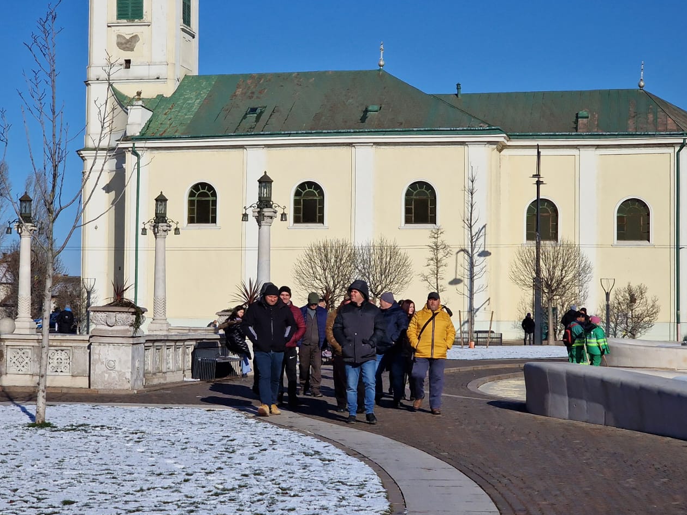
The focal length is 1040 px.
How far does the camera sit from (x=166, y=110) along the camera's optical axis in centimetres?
5959

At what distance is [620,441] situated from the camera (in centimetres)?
1246

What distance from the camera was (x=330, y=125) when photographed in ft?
187

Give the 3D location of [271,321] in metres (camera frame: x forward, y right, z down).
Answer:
(14.63, -1.01, 0.89)

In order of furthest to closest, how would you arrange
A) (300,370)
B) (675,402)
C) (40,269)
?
(40,269)
(300,370)
(675,402)

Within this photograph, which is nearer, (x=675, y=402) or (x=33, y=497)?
(x=33, y=497)

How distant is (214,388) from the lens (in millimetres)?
20514

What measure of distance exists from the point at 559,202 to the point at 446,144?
7.28 metres

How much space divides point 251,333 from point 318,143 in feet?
139

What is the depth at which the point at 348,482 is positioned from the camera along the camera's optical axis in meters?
9.38

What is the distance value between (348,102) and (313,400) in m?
42.1

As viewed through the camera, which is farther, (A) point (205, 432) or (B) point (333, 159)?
(B) point (333, 159)

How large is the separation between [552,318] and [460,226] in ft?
29.3

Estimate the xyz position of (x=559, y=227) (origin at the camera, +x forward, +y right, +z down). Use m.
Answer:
(56.95, 11.80, -1.66)

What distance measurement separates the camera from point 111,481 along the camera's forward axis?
921 cm

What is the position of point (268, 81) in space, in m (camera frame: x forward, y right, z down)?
(61.09, -4.40, -10.35)

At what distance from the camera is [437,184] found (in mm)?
55749

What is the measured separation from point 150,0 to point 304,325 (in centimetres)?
4708

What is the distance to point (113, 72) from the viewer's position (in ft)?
195

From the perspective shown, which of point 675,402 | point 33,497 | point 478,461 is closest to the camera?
point 33,497

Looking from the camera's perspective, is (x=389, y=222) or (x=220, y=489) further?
(x=389, y=222)

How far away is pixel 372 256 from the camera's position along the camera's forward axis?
55.2 metres

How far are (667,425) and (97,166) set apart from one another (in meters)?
50.1
